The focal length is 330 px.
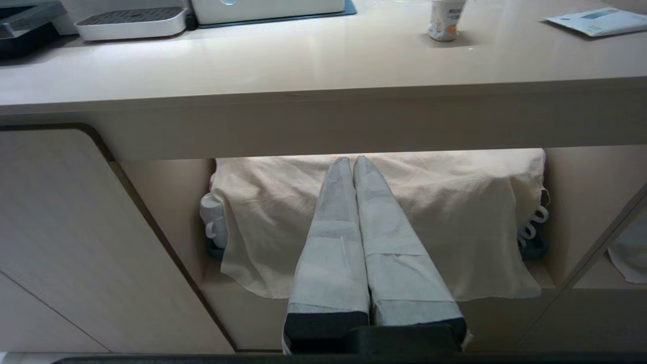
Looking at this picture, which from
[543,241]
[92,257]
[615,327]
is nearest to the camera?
[92,257]

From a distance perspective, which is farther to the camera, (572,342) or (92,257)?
(572,342)

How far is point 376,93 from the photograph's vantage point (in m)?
0.40

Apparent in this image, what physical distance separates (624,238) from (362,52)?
0.74 metres

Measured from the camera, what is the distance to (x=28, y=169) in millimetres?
496

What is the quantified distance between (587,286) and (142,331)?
1133mm

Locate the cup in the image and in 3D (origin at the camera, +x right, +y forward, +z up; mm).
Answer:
(444, 21), at (170, 467, 235)

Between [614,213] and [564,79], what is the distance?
1.084 ft

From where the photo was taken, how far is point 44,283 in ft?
2.44

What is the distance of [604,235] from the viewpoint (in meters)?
0.59

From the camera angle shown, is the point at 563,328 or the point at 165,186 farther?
the point at 563,328

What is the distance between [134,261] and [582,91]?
796 millimetres

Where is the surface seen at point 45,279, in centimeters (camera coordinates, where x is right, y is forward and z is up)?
(-63.3, 73.1, -21.3)

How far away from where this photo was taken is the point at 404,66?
43.3cm

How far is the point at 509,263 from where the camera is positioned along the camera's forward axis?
70.7 centimetres

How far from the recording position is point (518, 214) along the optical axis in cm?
69.7

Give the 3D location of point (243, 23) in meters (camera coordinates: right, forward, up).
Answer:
(-0.155, 0.614, 0.306)

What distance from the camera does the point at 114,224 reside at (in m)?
0.58
